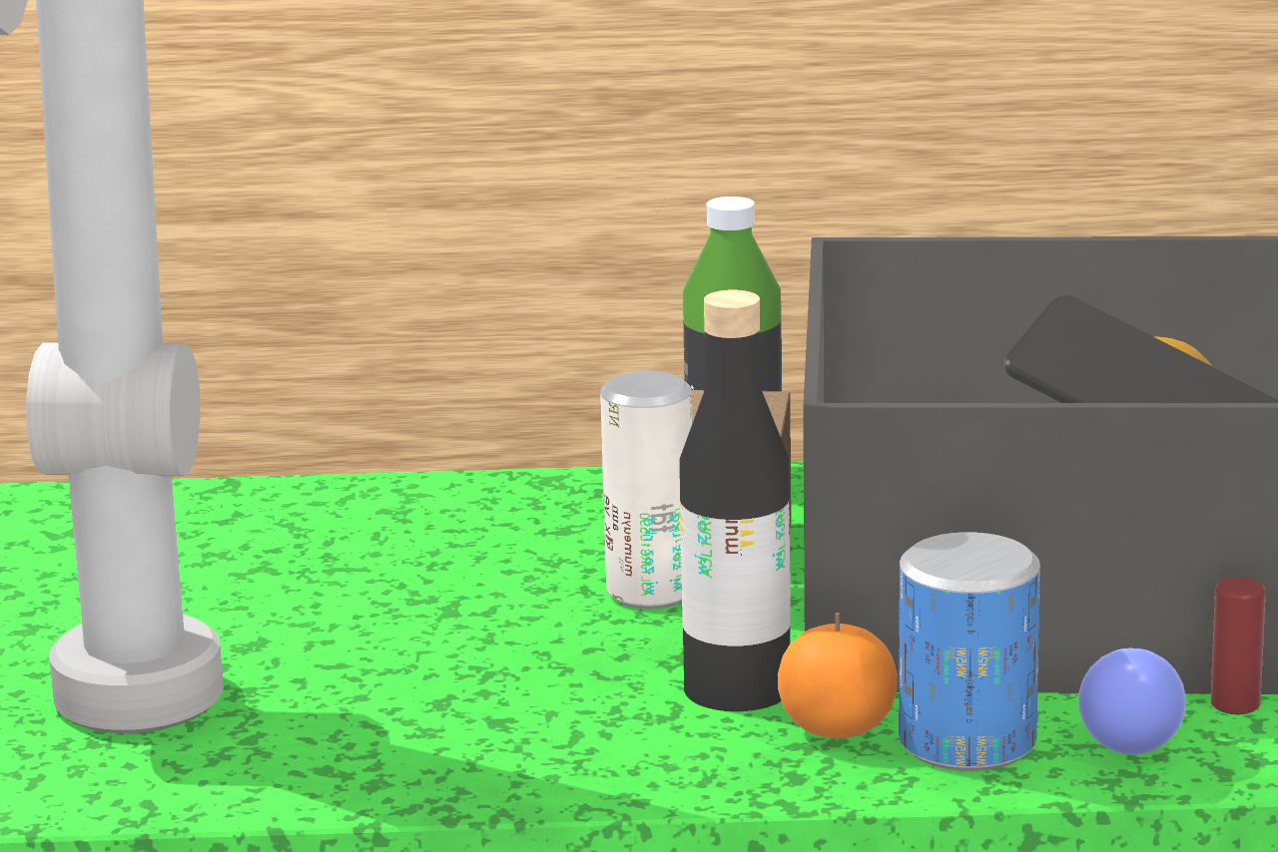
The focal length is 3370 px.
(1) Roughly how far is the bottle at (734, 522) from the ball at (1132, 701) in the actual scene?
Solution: Somewhere around 0.8ft.
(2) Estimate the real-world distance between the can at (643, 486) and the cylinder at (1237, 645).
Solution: That's roughly 1.2ft.
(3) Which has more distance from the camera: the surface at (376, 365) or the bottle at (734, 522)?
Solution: The surface at (376, 365), I'd say.
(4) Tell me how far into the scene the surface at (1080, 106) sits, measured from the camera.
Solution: 8.0ft.
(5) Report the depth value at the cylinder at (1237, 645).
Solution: About 6.0ft.
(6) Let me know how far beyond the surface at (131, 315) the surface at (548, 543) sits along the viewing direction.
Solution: Something like 1.0ft.
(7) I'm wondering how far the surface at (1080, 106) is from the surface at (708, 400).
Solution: 2.4ft or so.
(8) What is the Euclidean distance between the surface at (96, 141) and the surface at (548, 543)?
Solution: That's roughly 1.5ft.
